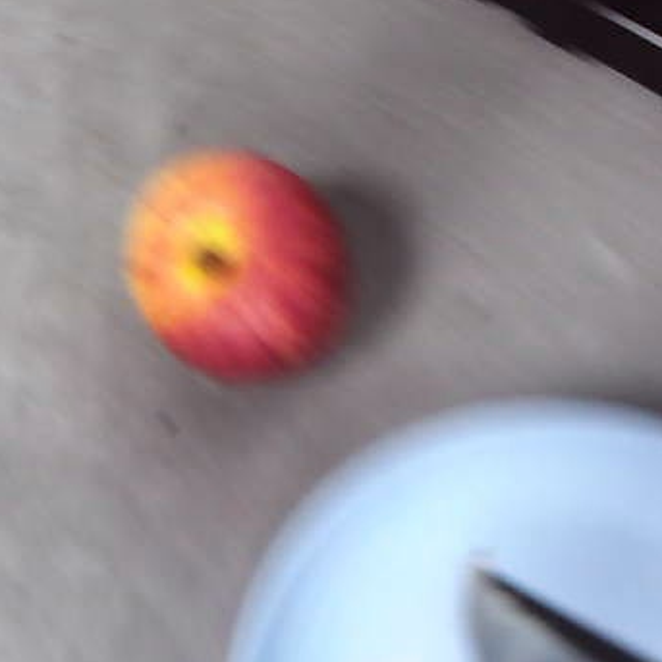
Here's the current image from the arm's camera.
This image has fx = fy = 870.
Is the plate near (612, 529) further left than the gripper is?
no
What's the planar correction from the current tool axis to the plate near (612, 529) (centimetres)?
right: 12.2 and down: 5.8
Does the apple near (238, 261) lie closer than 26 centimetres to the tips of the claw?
yes
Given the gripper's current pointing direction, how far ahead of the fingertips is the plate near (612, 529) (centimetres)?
12.5
